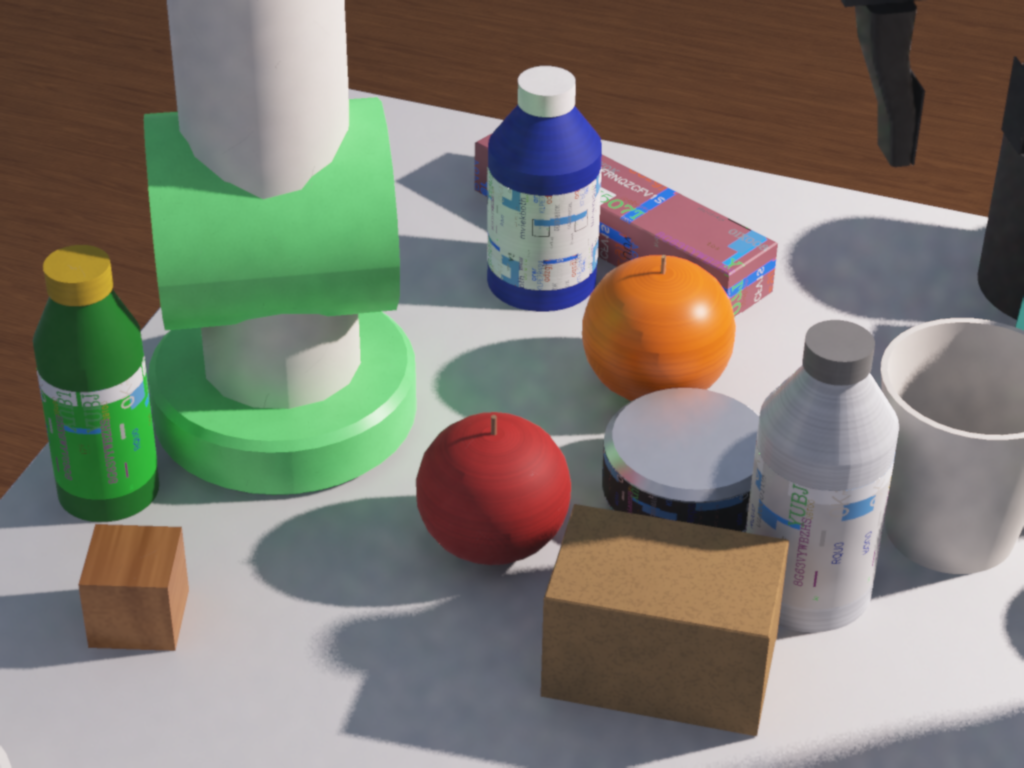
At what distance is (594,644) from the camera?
911mm

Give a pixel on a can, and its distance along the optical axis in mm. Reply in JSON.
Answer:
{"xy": [682, 458], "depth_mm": 1015}

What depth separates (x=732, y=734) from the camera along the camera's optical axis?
924 millimetres

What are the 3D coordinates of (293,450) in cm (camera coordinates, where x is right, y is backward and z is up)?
(-10.6, -102.2, -3.2)

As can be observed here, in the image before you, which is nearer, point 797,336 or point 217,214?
point 217,214

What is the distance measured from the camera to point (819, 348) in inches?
35.50

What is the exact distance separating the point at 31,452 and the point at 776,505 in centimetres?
140.4

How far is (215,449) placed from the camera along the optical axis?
1.03 meters

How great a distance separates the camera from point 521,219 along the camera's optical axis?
1130mm

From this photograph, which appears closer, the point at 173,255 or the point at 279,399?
the point at 173,255

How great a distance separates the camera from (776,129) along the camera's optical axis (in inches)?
106.89

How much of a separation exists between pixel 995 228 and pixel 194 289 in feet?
1.48

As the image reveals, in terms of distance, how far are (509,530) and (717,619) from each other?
12.0 centimetres

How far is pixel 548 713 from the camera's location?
3.059 feet

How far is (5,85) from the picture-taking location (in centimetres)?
277.6

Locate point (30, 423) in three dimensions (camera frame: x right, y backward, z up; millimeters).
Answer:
(-511, -2234, -42)

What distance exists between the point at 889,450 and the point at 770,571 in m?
0.07

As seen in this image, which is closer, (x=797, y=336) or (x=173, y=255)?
(x=173, y=255)
